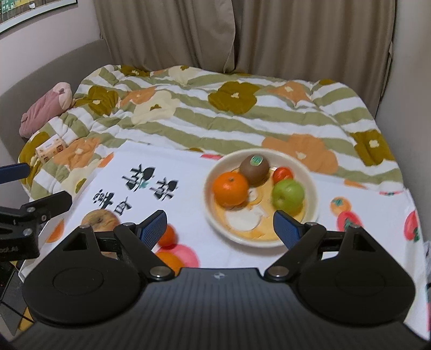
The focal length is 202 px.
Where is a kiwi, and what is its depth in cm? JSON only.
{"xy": [254, 167], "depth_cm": 33.6}
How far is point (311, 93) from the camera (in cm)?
101.8
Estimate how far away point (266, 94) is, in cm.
85.6
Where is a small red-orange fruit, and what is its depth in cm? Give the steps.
Pixel: (282, 174)
Endpoints: (272, 177), (291, 170)
Size in pixels = √((291 − 272)² + (177 − 170)²) = 20 px
Real size ≈ 3.5 cm
Depth = focal length × real size / size in pixels = 202 × 3.5 / 20 = 35.4 cm
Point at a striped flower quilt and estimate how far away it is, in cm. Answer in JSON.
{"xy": [242, 119], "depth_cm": 83.9}
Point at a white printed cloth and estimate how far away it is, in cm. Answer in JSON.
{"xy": [189, 215], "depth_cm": 32.2}
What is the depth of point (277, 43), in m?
1.031
